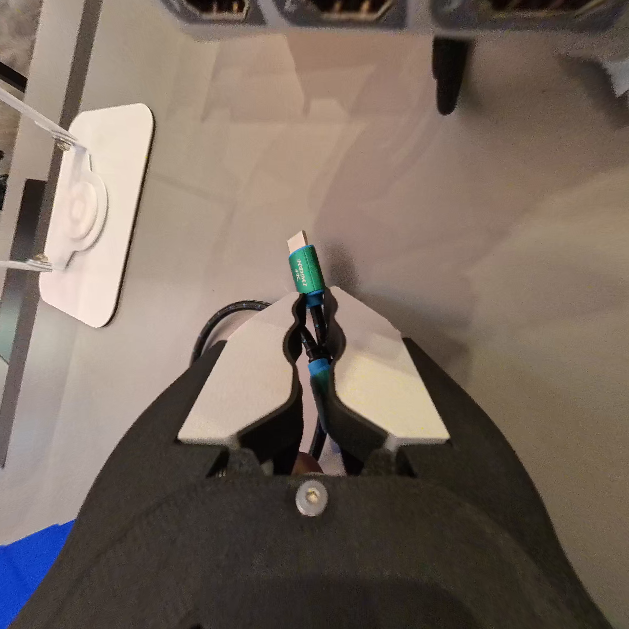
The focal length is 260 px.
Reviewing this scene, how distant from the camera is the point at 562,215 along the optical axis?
118 millimetres

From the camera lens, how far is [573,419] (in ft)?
0.370

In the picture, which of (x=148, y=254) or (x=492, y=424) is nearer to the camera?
(x=492, y=424)

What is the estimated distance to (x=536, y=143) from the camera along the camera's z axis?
0.124m

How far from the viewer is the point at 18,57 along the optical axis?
90.11 inches

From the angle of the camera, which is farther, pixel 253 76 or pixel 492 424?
pixel 253 76

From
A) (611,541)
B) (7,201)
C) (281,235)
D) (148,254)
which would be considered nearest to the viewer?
(611,541)

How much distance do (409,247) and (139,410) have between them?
0.262 m

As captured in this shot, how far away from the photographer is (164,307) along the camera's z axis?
0.232 metres

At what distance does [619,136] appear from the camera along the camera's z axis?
0.366 ft

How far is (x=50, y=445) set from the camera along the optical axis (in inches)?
11.89

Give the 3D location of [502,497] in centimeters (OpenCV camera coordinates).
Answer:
(3.7, 3.6, 5.2)

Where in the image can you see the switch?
(340,13)

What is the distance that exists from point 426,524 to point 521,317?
0.114 metres

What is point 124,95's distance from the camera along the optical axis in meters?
0.277

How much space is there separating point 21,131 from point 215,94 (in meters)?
0.404

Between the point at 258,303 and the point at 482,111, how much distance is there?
0.159m

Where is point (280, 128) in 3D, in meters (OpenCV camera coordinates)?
(-0.024, -0.133, 0.189)
